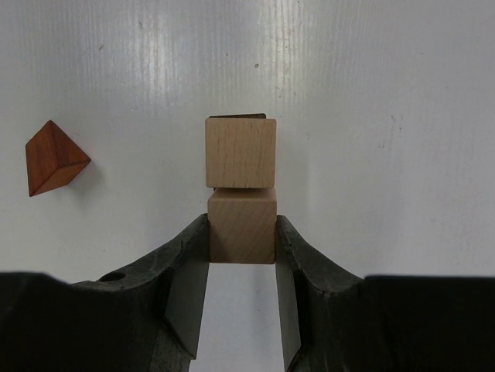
> If a sensor reports each object's distance from the lens in meters, which reading would be higher, the reddish-brown block located at 56,159 or the light tan block located at 241,215?
The reddish-brown block.
> Which way should a virtual pan shift the view, right or left, so that the reddish-brown block located at 56,159 drifts toward the edge?
Right.
> To bring the light tan block located at 241,215 into the middle of the view after focusing on the reddish-brown block located at 56,159, should I tell the operator to pan left or right?
Right.
